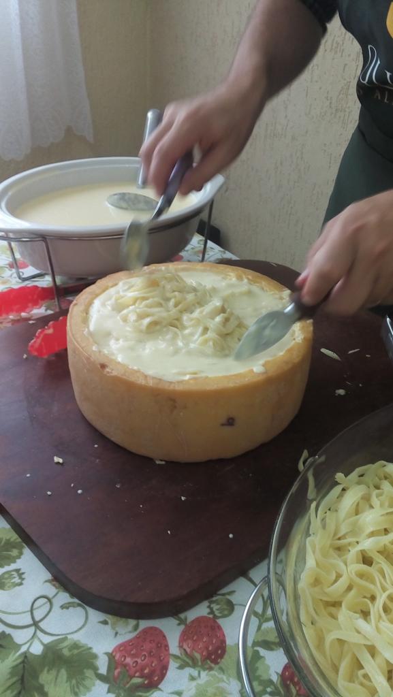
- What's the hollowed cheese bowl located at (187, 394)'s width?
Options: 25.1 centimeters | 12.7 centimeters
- 25.1 centimeters
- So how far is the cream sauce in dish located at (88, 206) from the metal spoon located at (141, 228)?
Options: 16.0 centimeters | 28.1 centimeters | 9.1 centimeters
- 28.1 centimeters
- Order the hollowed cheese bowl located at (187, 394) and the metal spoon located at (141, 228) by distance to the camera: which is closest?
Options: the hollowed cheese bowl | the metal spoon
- the hollowed cheese bowl
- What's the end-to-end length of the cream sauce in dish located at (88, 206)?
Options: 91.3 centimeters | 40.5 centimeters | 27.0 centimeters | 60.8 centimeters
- 27.0 centimeters
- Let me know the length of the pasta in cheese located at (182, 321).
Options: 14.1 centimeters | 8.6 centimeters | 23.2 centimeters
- 23.2 centimeters
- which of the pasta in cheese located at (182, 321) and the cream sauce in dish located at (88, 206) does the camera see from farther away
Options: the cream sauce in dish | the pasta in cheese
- the cream sauce in dish
